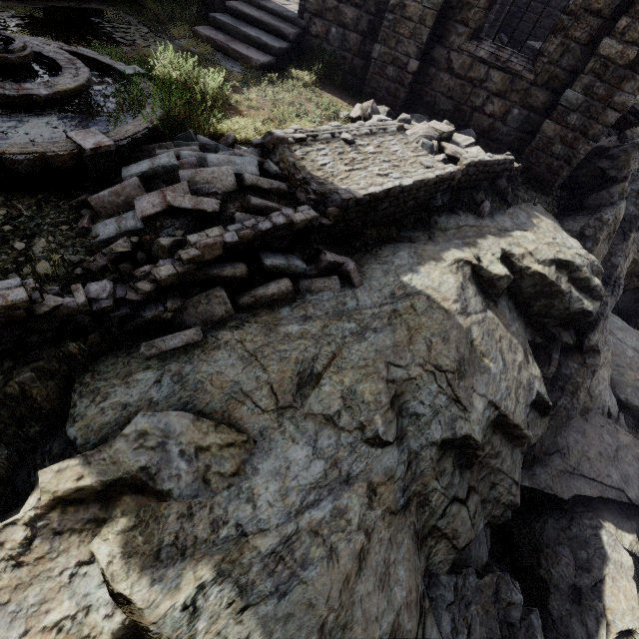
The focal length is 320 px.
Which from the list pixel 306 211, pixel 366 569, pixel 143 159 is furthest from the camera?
pixel 143 159

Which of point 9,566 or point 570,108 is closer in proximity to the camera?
point 9,566

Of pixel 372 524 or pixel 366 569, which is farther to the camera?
pixel 372 524

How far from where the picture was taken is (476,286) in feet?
20.2

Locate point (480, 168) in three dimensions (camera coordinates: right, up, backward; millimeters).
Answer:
(3503, 3286, -6941)

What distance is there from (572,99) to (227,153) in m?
8.38

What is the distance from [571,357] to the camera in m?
8.59

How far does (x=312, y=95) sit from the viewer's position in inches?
349

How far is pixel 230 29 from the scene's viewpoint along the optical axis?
30.6 feet

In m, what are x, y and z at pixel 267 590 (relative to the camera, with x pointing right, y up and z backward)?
(-0.41, -2.12, -2.49)

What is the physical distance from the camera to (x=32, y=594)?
7.48 ft

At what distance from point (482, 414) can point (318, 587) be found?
123 inches

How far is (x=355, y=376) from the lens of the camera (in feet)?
12.4

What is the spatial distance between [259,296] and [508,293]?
5.93 meters

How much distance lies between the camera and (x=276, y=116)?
743 centimetres

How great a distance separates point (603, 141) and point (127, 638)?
20553 mm

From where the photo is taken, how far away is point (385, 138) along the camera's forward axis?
21.7 ft

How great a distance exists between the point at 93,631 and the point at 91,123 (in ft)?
20.0

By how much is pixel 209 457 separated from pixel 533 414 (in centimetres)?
632

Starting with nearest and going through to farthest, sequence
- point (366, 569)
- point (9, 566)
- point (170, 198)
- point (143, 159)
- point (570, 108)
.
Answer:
point (9, 566) < point (366, 569) < point (170, 198) < point (143, 159) < point (570, 108)

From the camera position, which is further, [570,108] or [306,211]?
[570,108]

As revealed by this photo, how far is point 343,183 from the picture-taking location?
17.0ft

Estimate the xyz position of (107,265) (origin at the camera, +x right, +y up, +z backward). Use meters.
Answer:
(-2.45, 0.63, -3.69)
